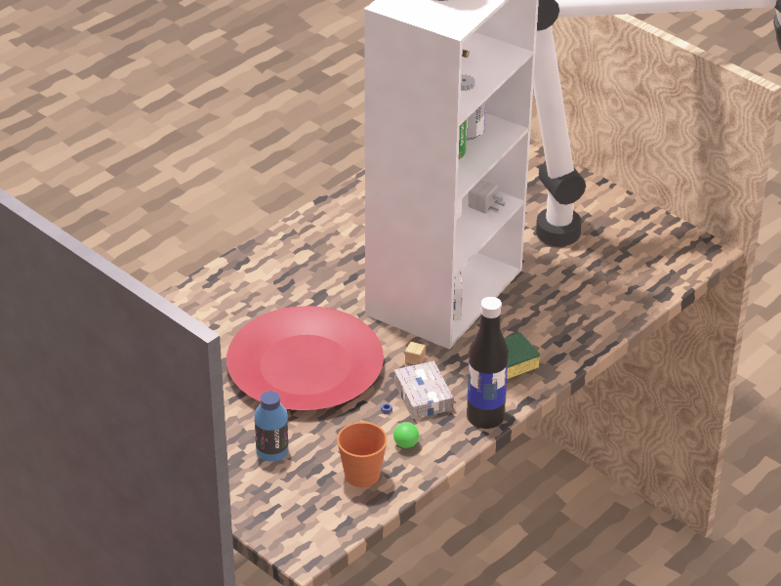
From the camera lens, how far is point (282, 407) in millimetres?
3057

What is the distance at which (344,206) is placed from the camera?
3.590 meters

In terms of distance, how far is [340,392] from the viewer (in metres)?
3.200

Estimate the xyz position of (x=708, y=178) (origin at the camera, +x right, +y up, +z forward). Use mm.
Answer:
(547, 198, 3475)

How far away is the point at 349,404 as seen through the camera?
319.3 cm

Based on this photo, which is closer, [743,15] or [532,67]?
[532,67]

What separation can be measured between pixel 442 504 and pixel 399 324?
30.73 inches

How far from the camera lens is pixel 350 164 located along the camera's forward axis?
16.044ft

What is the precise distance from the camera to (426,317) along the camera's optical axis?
328.5cm

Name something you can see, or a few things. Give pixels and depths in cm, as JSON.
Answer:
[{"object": "plug", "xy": [484, 197], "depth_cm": 330.0}, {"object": "plate", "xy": [306, 356], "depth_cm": 327.4}]

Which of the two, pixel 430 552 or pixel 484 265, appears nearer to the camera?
pixel 484 265

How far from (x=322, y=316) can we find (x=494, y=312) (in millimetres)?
412

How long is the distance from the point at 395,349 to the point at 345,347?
0.083 metres

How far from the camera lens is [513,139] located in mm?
3235

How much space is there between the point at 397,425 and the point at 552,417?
105.3cm

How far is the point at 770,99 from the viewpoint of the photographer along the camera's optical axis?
328.9 cm

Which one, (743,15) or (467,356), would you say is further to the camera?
(743,15)

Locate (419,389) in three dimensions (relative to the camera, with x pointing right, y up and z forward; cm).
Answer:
(4.5, -15.2, 318.1)
